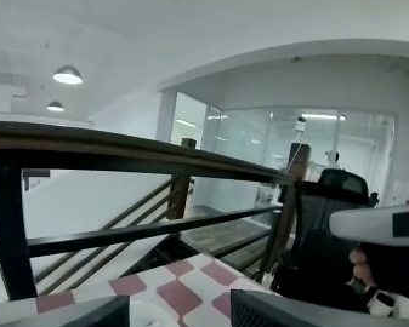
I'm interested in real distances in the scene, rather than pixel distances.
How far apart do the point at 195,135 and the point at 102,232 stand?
4260 mm

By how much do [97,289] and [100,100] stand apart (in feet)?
16.98

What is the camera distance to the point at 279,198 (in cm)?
123.5

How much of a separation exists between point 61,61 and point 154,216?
13.418 feet

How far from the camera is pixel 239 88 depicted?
12.423 feet

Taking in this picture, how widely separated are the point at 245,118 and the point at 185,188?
99.21 inches

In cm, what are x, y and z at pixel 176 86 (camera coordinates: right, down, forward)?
(-49.1, -145.2, 339.2)

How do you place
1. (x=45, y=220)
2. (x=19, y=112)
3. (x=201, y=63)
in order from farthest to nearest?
1. (x=19, y=112)
2. (x=201, y=63)
3. (x=45, y=220)

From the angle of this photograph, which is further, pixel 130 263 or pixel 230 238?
pixel 230 238

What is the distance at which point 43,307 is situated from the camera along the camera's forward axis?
16.0cm

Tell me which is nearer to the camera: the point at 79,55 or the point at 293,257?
the point at 293,257

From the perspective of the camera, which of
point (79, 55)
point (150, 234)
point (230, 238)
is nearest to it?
point (150, 234)

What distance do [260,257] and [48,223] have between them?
1895mm

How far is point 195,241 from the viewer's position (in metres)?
2.23

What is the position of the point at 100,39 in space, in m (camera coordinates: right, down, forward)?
(-1.859, -2.465, 2.962)

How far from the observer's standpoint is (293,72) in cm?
307.2

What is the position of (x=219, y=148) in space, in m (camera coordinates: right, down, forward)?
(0.351, -0.367, 4.495)

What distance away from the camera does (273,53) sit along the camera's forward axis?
168.4cm

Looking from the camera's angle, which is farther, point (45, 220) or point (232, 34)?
point (232, 34)

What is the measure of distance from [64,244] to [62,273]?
172.5 centimetres

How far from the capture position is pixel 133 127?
3.70 meters

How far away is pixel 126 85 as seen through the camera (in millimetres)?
3515

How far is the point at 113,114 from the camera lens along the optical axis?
436.4cm
